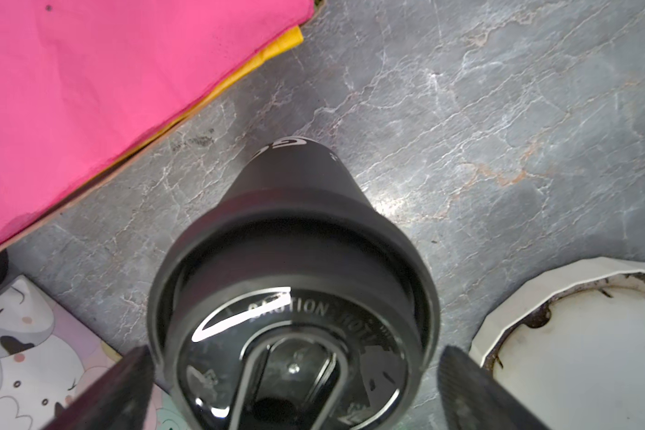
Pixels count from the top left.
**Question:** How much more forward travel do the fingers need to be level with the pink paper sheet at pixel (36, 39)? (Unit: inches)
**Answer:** 2.6 in

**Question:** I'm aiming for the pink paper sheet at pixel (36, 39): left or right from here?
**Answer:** left

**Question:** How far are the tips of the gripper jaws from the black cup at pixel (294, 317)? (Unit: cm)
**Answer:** 3.1 cm

